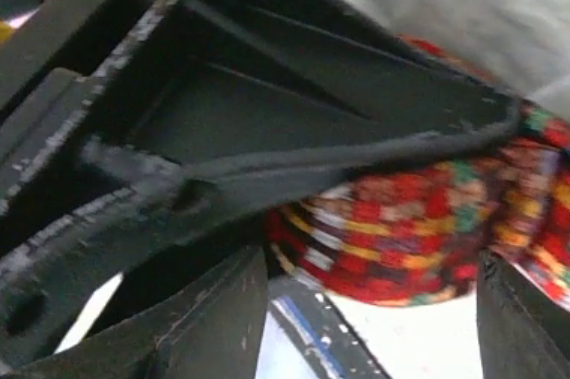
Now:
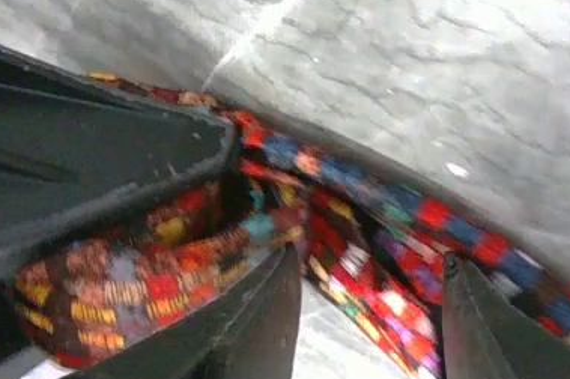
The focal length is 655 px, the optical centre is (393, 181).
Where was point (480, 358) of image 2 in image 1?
on the gripper
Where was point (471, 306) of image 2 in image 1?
on the gripper
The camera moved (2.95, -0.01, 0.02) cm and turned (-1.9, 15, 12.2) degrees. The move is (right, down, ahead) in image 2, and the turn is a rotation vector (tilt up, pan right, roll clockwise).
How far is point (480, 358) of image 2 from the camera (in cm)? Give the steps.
Same point in image 1: it moves with the camera, so can't triangulate
Depth ≈ 8.7 cm
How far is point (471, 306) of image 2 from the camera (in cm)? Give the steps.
Same point in image 1: it moves with the camera, so can't triangulate
Depth ≈ 10.5 cm
